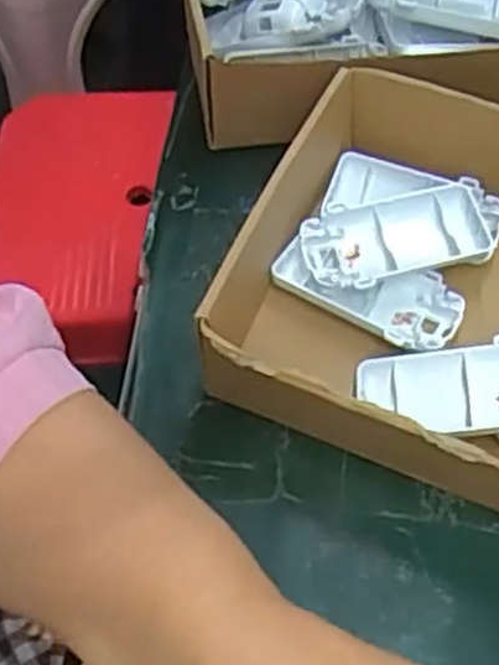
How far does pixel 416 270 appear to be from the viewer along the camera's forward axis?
45.9 centimetres

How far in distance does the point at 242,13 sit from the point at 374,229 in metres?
0.169

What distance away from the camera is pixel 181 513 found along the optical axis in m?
0.309

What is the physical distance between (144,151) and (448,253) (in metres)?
0.479

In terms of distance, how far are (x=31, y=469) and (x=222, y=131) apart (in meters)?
0.250

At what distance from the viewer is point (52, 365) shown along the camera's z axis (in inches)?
14.55

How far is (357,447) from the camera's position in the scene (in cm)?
41.4

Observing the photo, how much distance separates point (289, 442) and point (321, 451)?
0.016 meters

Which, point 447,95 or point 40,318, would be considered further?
point 447,95

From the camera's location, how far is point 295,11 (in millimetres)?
484

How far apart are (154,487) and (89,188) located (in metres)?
0.629

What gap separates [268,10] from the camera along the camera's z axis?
493 mm

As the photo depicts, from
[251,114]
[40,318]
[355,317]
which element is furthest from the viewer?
[251,114]

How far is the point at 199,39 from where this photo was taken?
0.471 meters

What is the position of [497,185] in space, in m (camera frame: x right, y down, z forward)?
(0.136, -0.081, 0.481)

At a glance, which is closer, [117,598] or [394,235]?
[117,598]

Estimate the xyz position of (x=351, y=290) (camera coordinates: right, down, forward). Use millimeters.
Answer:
(51, -21, 448)

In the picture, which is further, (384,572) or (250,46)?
(250,46)

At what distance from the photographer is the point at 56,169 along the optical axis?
0.922 metres

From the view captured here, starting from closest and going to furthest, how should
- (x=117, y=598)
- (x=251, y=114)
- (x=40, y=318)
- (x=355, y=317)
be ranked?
(x=117, y=598), (x=40, y=318), (x=355, y=317), (x=251, y=114)

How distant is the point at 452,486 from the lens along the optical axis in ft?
1.322

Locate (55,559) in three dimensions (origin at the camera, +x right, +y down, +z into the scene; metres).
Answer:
(-0.062, 0.073, 0.309)

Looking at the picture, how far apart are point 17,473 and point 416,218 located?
24.1 centimetres
